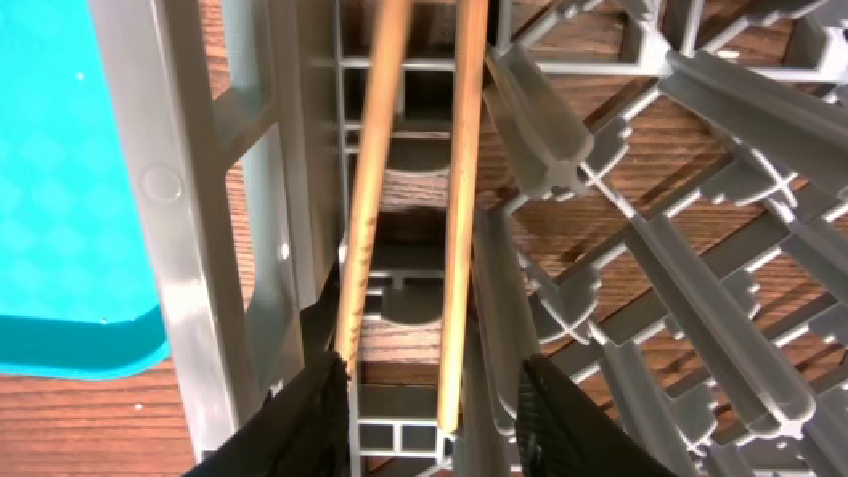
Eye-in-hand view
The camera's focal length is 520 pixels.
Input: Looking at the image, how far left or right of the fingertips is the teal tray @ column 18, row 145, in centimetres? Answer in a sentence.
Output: The lateral offset of the teal tray @ column 18, row 145 from the gripper fingertips is 13.9 centimetres to the left.
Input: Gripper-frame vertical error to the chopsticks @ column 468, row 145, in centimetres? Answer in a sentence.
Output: The up/down offset of the chopsticks @ column 468, row 145 from the tool axis, in the gripper frame, is 2.3 centimetres up.
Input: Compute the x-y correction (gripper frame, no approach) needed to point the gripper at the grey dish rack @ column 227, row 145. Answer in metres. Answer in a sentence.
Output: Aligning the claw with the grey dish rack @ column 227, row 145 in the gripper's own frame takes 0.032 metres to the left and 0.043 metres up.
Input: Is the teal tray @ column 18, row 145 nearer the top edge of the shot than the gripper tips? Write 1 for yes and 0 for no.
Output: 1.
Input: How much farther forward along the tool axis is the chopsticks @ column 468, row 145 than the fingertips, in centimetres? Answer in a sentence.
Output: The along-axis distance from the fingertips to the chopsticks @ column 468, row 145 works out to 6.3 centimetres.
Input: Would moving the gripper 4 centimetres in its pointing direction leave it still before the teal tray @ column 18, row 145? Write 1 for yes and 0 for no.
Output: 1
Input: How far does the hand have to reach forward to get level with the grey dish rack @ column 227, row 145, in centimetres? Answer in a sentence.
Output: The along-axis distance from the fingertips to the grey dish rack @ column 227, row 145 works out to 0.6 centimetres.
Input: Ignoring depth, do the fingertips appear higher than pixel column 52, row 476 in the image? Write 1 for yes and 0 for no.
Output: 1.
